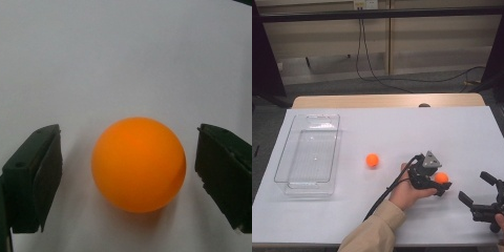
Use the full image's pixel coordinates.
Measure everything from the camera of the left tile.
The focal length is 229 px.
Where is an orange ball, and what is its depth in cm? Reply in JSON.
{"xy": [139, 163], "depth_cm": 8.2}
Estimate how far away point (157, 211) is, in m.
0.109
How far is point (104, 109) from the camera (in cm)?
14.3
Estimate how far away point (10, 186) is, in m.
0.064
